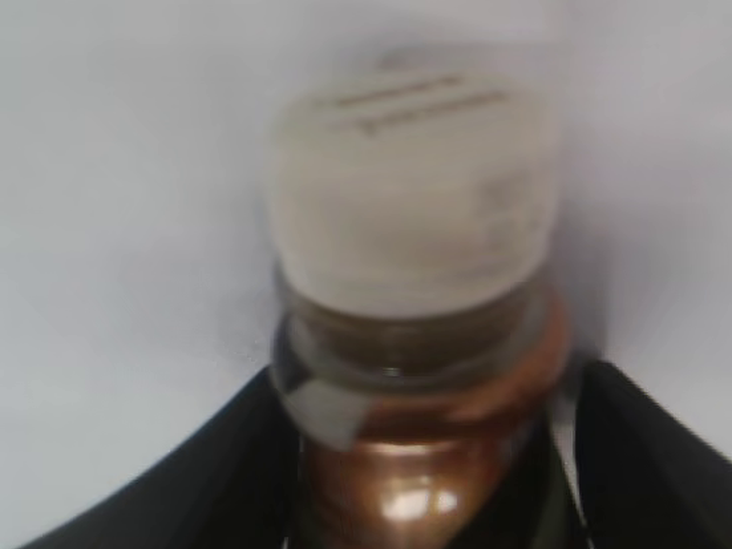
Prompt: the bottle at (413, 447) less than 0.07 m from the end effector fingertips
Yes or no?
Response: Yes.

